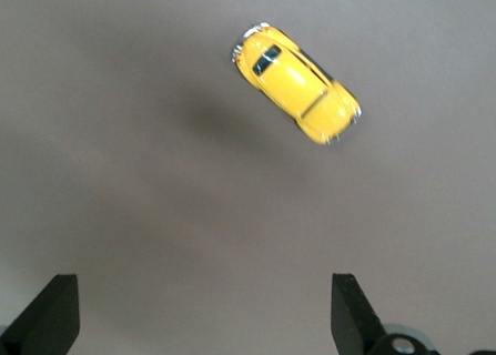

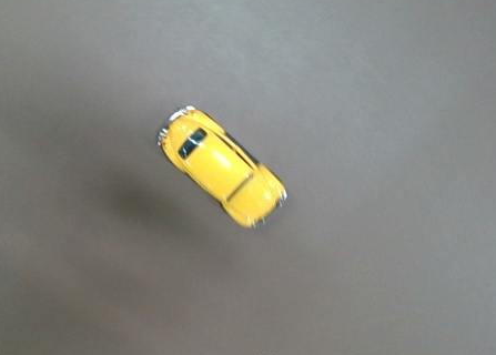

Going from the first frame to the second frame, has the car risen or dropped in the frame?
dropped

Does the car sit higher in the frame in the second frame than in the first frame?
no

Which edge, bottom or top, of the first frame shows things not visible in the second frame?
bottom

